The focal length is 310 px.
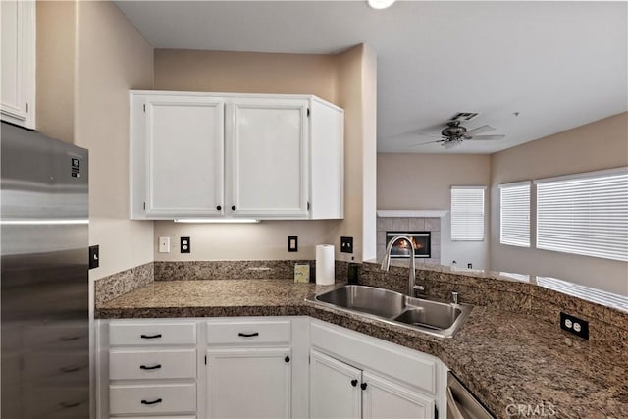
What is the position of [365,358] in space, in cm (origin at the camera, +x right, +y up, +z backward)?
(25, -72, -150)

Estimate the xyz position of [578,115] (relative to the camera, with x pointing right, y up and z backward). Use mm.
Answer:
(3418, 1217, -4020)

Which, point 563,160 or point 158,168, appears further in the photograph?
point 563,160

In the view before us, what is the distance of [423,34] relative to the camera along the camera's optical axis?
2148 millimetres

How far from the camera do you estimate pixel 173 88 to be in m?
2.36

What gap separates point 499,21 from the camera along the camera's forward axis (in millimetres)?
1995

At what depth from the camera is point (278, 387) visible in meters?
1.73

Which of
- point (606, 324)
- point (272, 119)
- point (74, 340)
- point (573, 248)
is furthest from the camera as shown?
point (573, 248)

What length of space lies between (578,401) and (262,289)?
1614 millimetres

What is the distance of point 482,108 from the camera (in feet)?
12.4

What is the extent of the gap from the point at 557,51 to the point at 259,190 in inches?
98.9

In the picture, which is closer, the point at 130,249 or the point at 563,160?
the point at 130,249

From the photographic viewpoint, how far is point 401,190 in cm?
639

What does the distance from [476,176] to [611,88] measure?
3470mm

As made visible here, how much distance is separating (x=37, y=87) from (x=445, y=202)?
21.1 feet

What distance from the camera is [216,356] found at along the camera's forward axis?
5.61ft

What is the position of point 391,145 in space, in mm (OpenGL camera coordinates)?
(1419, 1175, -5730)

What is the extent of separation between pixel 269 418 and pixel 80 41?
2217mm

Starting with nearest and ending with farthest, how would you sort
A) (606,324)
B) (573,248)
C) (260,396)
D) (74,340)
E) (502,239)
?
1. (606,324)
2. (74,340)
3. (260,396)
4. (573,248)
5. (502,239)

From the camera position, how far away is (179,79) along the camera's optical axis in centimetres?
236

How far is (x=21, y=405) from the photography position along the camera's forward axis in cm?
108

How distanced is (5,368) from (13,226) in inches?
18.5

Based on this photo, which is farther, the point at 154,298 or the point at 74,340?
the point at 154,298
